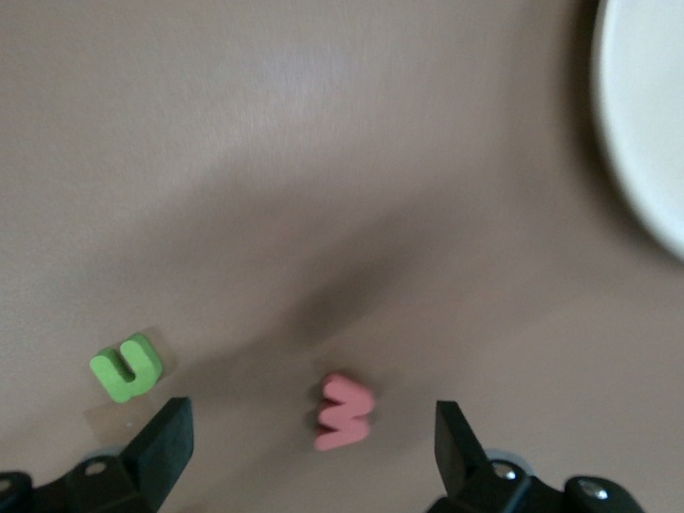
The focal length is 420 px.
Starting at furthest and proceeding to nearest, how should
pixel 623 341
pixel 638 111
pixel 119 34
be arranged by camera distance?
pixel 623 341 > pixel 638 111 > pixel 119 34

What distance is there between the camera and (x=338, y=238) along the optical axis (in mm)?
183

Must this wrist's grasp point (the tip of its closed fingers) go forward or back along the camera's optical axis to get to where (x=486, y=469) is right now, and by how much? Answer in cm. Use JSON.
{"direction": "back", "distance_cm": 5.9}

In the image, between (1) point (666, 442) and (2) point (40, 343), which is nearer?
(2) point (40, 343)

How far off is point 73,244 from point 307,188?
0.101m

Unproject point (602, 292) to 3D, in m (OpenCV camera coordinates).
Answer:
(0.126, 0.017, 0.200)

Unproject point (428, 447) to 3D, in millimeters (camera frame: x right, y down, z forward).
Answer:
(42, 96, 209)

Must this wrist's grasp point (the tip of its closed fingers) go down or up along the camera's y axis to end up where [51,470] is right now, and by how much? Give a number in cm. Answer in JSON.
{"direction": "down", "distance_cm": 3.9}

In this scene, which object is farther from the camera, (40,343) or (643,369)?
(643,369)

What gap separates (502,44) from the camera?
0.570ft

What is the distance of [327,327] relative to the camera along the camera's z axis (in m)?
0.191

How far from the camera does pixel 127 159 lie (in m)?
0.168

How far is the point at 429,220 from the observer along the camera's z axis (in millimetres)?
186

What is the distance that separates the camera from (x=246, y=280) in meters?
0.183

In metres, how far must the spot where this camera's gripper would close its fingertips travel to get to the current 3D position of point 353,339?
0.040

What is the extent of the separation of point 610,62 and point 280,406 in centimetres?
20.0

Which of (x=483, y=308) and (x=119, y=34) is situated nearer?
(x=119, y=34)

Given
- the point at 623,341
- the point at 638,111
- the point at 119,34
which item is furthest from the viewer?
the point at 623,341

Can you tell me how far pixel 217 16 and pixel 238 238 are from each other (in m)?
0.088

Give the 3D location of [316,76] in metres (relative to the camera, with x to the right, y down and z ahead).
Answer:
(-0.011, -0.075, 0.169)

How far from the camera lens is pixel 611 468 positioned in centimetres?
22.2

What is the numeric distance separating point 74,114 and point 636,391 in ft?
0.963

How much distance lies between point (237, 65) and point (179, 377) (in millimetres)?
138

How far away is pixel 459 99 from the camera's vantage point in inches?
6.95

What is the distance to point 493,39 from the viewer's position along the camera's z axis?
173 mm

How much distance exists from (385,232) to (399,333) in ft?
0.160

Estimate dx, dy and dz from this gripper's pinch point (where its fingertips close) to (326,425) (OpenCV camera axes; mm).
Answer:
(2, 21, 36)
